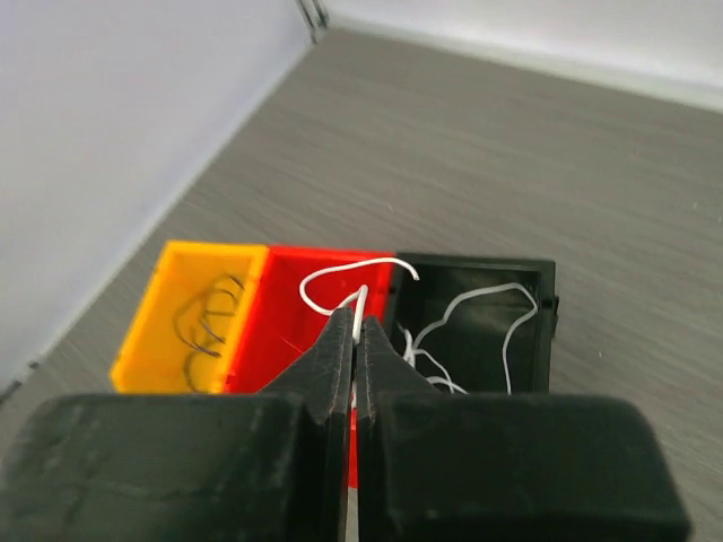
[request] how much further is the point at (x=473, y=112) than the point at (x=615, y=155) from the cam
Answer in centimetres.
[reply] 7.8 cm
[request] How far is the point at (x=678, y=298) from me, looking through this camera (centimetres)?
[reply] 35.0 cm
[request] Is it the point at (x=253, y=223) or the point at (x=542, y=159) that's farther from the camera?
[reply] The point at (x=253, y=223)
[request] I want to know how far the point at (x=2, y=129) is from the camera. Answer in centimetres.
[reply] 47.1 cm
[request] Give me the range from the camera to the point at (x=254, y=306). Answer in centimetres.
[reply] 37.7 cm
